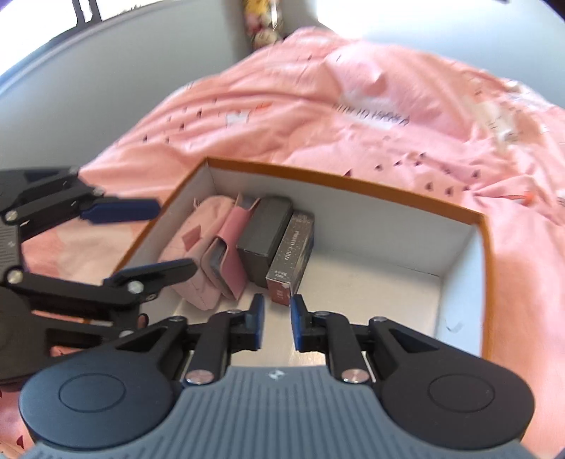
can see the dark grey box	1
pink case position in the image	<226, 261>
